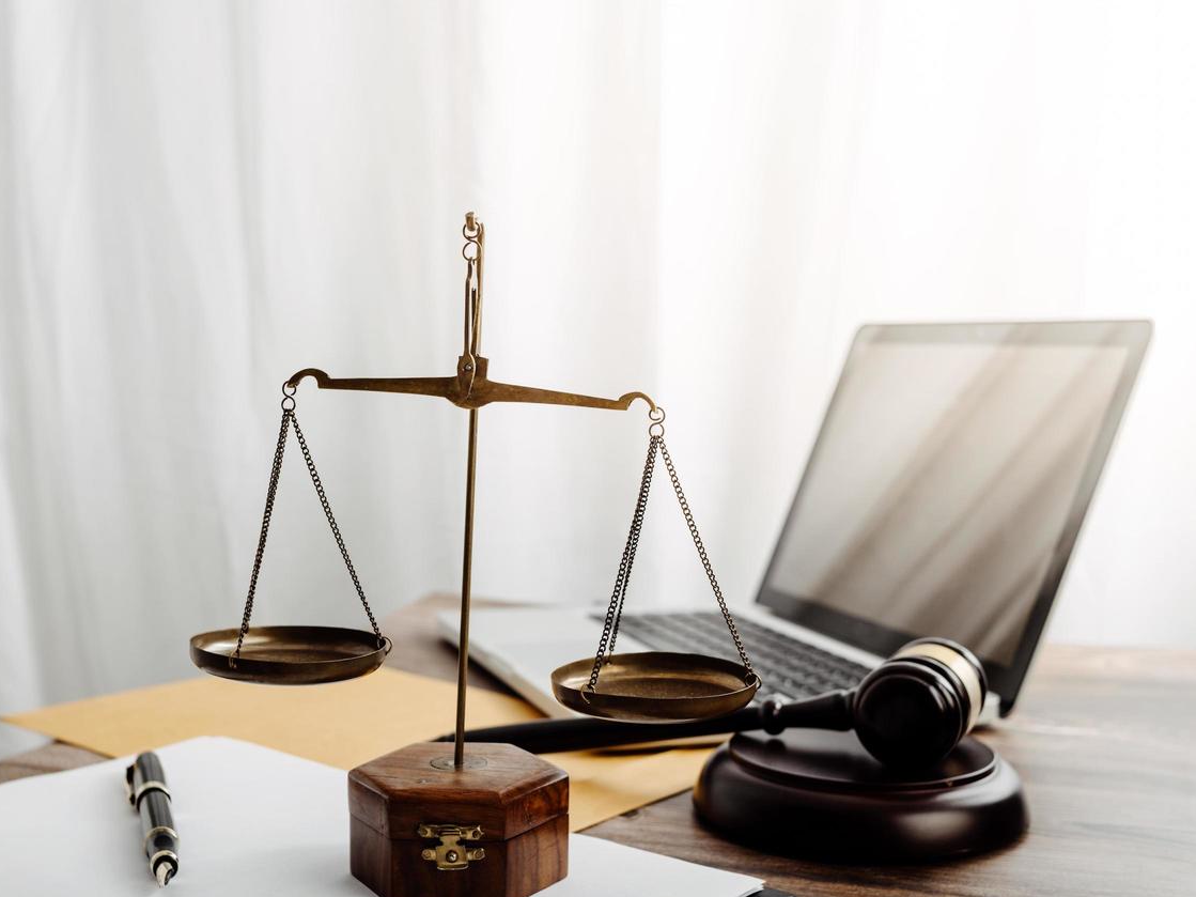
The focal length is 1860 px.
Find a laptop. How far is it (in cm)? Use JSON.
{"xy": [898, 515], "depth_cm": 81.5}
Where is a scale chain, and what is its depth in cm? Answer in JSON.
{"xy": [269, 511], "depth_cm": 55.3}
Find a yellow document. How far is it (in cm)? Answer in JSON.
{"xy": [347, 730], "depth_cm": 70.6}
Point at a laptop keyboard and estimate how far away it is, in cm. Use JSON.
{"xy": [760, 643], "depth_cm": 81.7}
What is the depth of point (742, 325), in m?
1.02
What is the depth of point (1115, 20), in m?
0.91
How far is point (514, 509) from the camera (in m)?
1.09
